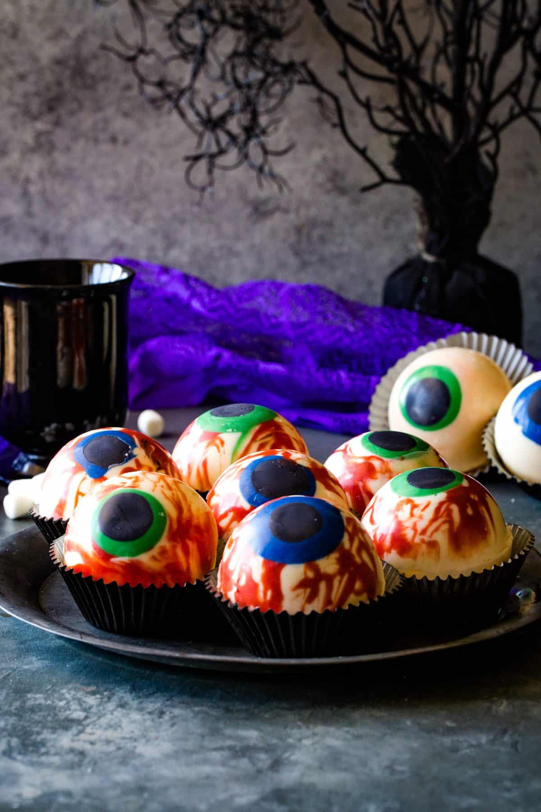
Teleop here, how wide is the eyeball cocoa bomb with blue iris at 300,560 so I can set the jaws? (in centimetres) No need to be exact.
6 cm
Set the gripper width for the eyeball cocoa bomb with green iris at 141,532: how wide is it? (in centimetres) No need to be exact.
6 cm
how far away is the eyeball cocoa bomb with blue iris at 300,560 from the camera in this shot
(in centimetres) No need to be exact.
59 cm
